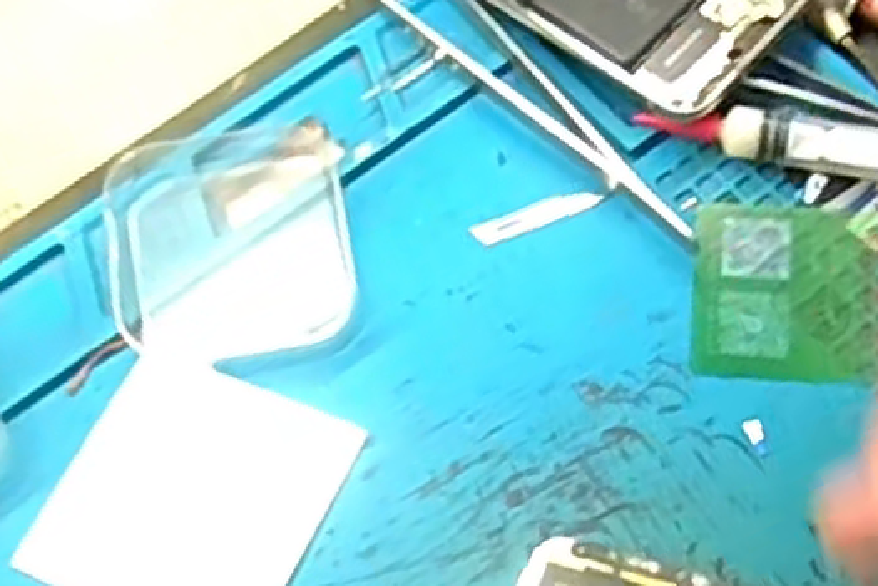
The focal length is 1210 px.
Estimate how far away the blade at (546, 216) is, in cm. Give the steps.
Opposite edges: (474, 241), (603, 192)
Physical size ≈ 3.9 cm
Size in pixels = √((603 − 474)² + (241 − 192)²) = 138 px
Distance = focal length × physical size / size in pixels = 1210 × 3.9 / 138 = 34.2 cm
